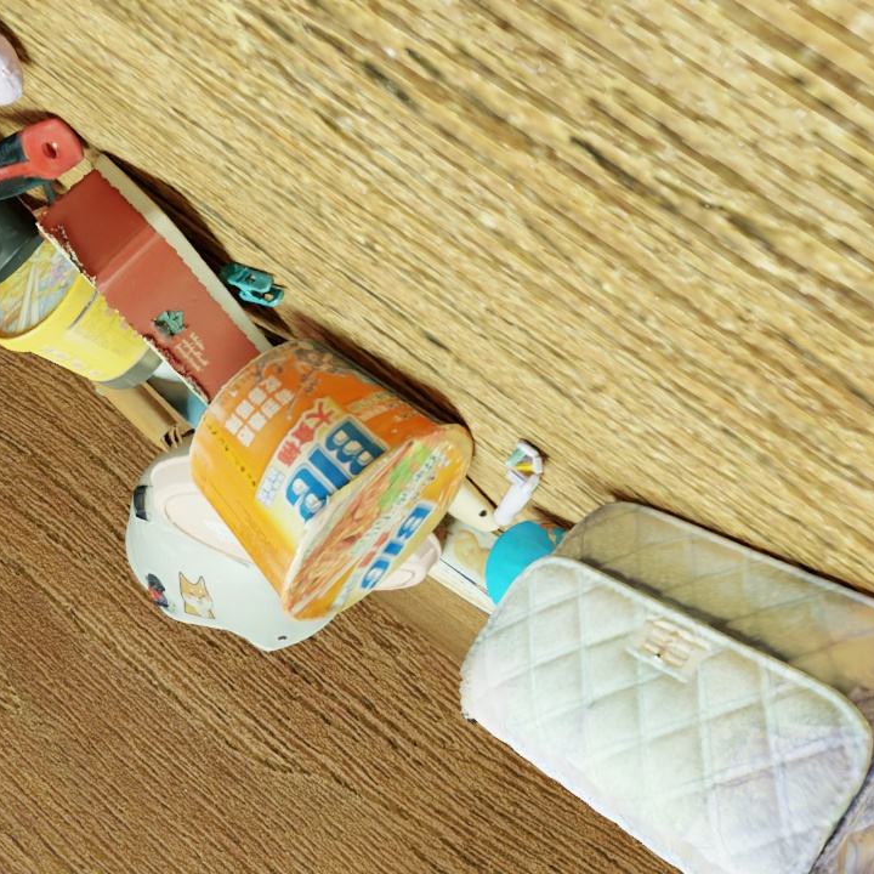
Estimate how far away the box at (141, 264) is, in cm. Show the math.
Edges: (73, 186), (240, 369)
True size ≈ 15.4 cm
Size in pixels = √((240 − 73)² + (369 − 186)²) = 248 px
Focal length ≈ 1110 px
Depth = focal length × true size / size in pixels = 1110 × 15.4 / 248 = 68.9 cm
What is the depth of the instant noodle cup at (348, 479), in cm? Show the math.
Edges: (200, 420), (418, 547)
True size ≈ 15.2 cm
Size in pixels = √((418 − 200)² + (547 − 420)²) = 252 px
Depth = focal length × true size / size in pixels = 1110 × 15.2 / 252 = 67.0 cm
